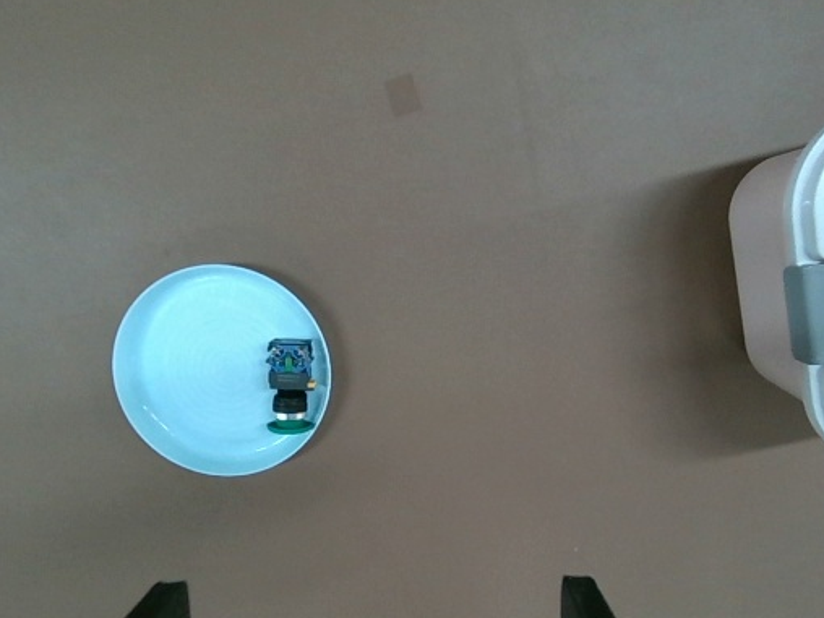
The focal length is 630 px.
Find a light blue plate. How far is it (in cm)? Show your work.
Position in the image: (188, 365)
Endpoints: (143, 292), (299, 448)
Span in the image = √((299 - 143)² + (448 - 292)²) = 221 px
Actual span ≈ 18.4 cm
Distance from the camera = focal length × actual span / span in the image = 630 × 18.4 / 221 = 52.5 cm
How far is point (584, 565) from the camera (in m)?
0.590
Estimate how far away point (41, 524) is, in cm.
57.4
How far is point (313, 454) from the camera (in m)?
0.564
